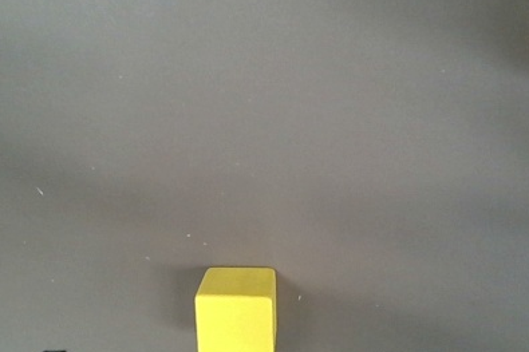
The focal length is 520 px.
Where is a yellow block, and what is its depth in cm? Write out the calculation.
Position in the image: (235, 300)
Edges: (196, 317), (275, 317)
Apparent span = 275 - 196 = 79 px
Real span: about 5.0 cm
Distance from the camera = focal length * real span / apparent span = 520 * 5.0 / 79 = 32.9 cm
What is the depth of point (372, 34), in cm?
33.0
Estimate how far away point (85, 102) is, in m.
0.352
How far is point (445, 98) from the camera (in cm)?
33.5
